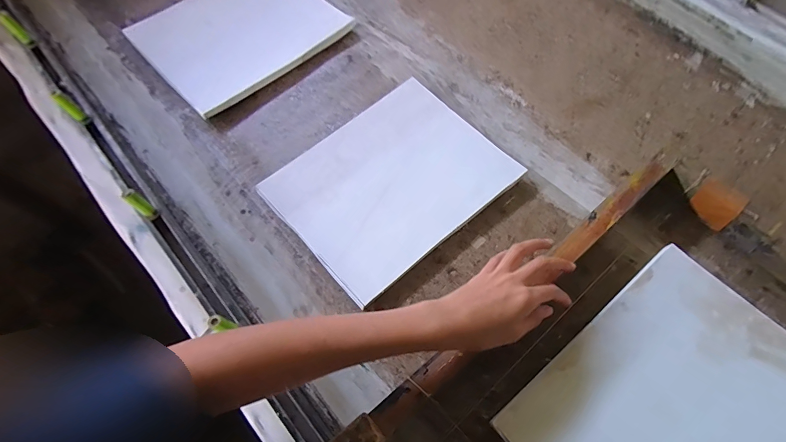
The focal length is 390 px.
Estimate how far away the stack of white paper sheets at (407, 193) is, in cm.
50.3
